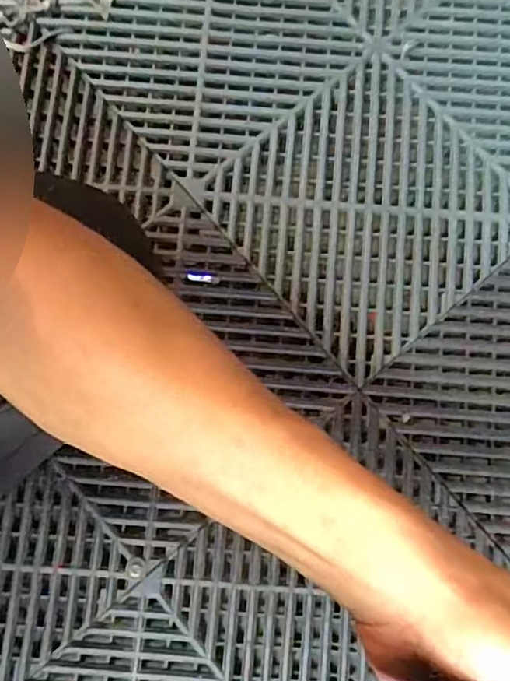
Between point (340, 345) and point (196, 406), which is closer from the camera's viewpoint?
point (196, 406)

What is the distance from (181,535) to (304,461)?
0.219m

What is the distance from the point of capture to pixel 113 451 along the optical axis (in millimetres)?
243

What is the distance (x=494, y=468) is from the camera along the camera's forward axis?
1.356ft

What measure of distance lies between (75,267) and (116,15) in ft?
1.126

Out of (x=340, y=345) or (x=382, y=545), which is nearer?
(x=382, y=545)

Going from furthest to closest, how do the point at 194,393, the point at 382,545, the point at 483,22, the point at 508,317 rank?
the point at 483,22, the point at 508,317, the point at 194,393, the point at 382,545

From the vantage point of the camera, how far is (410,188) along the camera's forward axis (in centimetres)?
45.4

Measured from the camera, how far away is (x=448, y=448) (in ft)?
1.369

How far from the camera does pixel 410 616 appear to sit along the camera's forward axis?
8.15 inches

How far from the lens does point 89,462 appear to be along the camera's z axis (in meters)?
0.425

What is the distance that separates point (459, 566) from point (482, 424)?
0.232 m

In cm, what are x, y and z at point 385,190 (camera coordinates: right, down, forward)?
(10.3, -11.7, 45.4)

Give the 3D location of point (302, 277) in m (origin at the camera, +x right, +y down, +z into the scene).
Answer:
(0.037, -0.047, 0.443)

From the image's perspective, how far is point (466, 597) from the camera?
0.198 meters

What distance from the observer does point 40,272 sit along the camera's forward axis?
23.5cm

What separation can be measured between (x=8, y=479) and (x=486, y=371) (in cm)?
34.1

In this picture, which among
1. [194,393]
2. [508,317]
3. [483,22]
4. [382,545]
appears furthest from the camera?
[483,22]

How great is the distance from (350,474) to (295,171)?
30.1cm

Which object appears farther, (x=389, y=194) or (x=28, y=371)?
(x=389, y=194)

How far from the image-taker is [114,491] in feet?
1.372

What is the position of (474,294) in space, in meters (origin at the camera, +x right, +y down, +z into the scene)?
(0.167, -0.034, 0.435)

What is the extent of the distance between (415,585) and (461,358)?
25.6 centimetres
